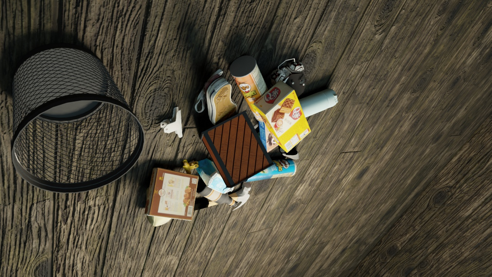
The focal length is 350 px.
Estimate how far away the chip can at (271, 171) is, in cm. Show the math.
Edge pixels: (247, 179), (295, 173)
Physical span across the line of sight ≈ 18.4 cm
Apparent span = √((295 - 247)² + (179 - 173)²) = 48 px
Distance = focal length · physical span / apparent span = 350 · 18.4 / 48 = 134.2 cm
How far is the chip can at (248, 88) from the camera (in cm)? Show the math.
Edge pixels: (231, 64), (262, 121)
Physical span across the line of sight ≈ 18.9 cm
Apparent span = √((262 - 231)² + (121 - 64)²) = 65 px
Distance = focal length · physical span / apparent span = 350 · 18.9 / 65 = 101.8 cm
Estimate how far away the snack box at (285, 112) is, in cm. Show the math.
Edge pixels: (267, 90), (301, 140)
Physical span across the line of sight ≈ 18.2 cm
Apparent span = √((301 - 267)² + (140 - 90)²) = 60 px
Distance = focal length · physical span / apparent span = 350 · 18.2 / 60 = 106.2 cm
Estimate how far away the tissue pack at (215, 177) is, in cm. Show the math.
Edge pixels: (199, 160), (226, 193)
Physical span across the line of sight ≈ 14.2 cm
Apparent span = √((226 - 199)² + (193 - 160)²) = 43 px
Distance = focal length · physical span / apparent span = 350 · 14.2 / 43 = 115.6 cm
